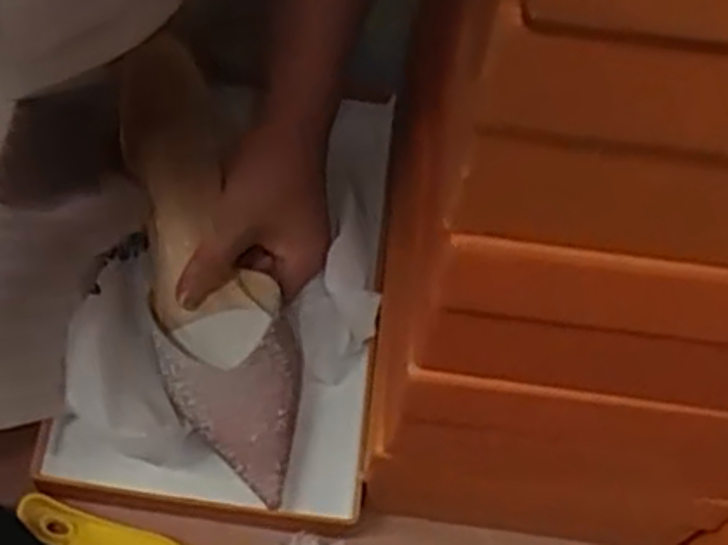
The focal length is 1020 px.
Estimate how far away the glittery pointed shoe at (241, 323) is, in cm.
56.6
